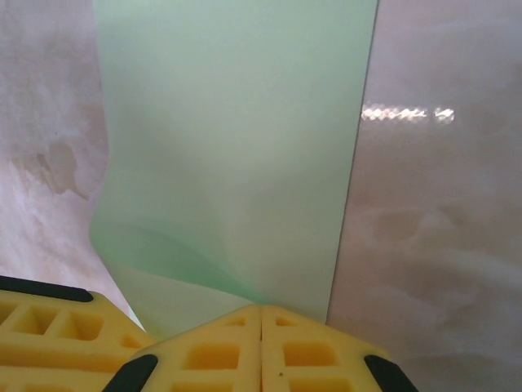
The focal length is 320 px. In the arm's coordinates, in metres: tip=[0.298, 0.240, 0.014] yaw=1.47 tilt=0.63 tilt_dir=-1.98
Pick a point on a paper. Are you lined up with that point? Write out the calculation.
Paper: at (234, 95)
Where the gripper would land if lowered vertically: (271, 313)
Offset right in the picture ≈ -0.010 m
Offset up in the picture ≈ 0.062 m
Picture right, in the arm's axes = (cos(yaw), sin(yaw)) = (cos(1.47), sin(1.47)) = (0.101, 0.995)
Picture up, in the arm's axes = (-sin(yaw), cos(yaw)) = (-0.995, 0.101)
Move = offset right * picture right + offset up * picture up = -0.010 * (0.101, 0.995) + 0.062 * (-0.995, 0.101) = (-0.063, -0.004) m
Goal = tip + move = (0.298, 0.240) + (-0.063, -0.004) = (0.235, 0.236) m
Distance to move = sqrt((-0.063)^2 + (-0.004)^2) = 0.063 m
Lined up (within 0.02 m)? 0.063 >= 0.02, so no
